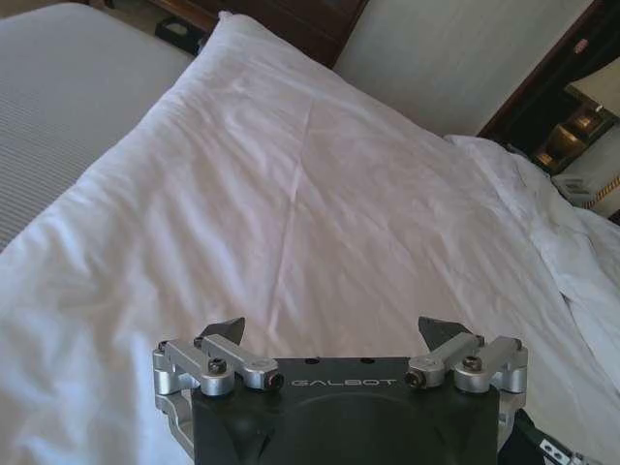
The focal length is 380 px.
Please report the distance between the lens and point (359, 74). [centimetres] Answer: Looks like 332.9 cm.
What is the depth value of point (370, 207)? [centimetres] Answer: About 84.5 cm.
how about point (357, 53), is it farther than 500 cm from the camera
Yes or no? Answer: no
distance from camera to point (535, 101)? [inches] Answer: That's 126.6 in.
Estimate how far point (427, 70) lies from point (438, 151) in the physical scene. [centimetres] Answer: roughly 219.6 cm
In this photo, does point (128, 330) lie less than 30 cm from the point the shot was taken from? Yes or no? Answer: no
